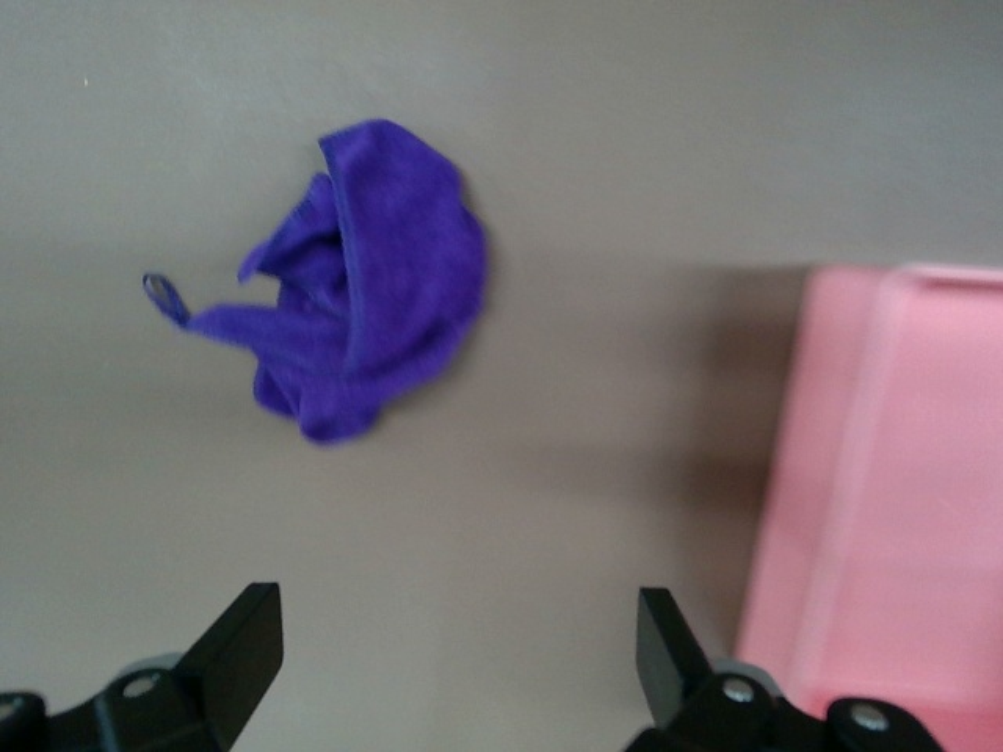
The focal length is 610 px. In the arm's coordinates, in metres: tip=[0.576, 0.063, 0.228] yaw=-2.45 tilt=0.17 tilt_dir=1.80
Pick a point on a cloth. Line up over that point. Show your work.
Cloth: pixel (378, 262)
Spot straight below the gripper: (512, 376)
Gap right in the image ≈ -0.068 m
Gap up in the image ≈ 0.076 m
Image right, in the arm's axes = (cos(yaw), sin(yaw)) = (cos(-2.45), sin(-2.45)) = (-0.770, -0.638)
Image up, in the arm's axes = (-sin(yaw), cos(yaw)) = (0.638, -0.770)
Move = gap right × image right + gap up × image up = -0.068 × (-0.770, -0.638) + 0.076 × (0.638, -0.770) = (0.101, -0.015) m
New position = tip + move = (0.576, 0.063) + (0.101, -0.015) = (0.677, 0.048) m
Length of the move = √(0.101² + (-0.015)²) = 0.102 m
Lined up before the move (within 0.02 m)? 0.102 ≥ 0.02, so no
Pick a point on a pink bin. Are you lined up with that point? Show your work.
Pink bin: pixel (875, 588)
Spot straight below the gripper: (512, 376)
Gap right in the image ≈ 0.246 m
Gap up in the image ≈ -0.148 m
Image right, in the arm's axes = (cos(yaw), sin(yaw)) = (cos(-2.45), sin(-2.45)) = (-0.770, -0.638)
Image up, in the arm's axes = (-sin(yaw), cos(yaw)) = (0.638, -0.770)
Move = gap right × image right + gap up × image up = 0.246 × (-0.770, -0.638) + (-0.148) × (0.638, -0.770) = (-0.284, -0.043) m
New position = tip + move = (0.576, 0.063) + (-0.284, -0.043) = (0.292, 0.020) m
Length of the move = √((-0.284)² + (-0.043)²) = 0.287 m
Lined up (within 0.02 m)? 0.287 ≥ 0.02, so no
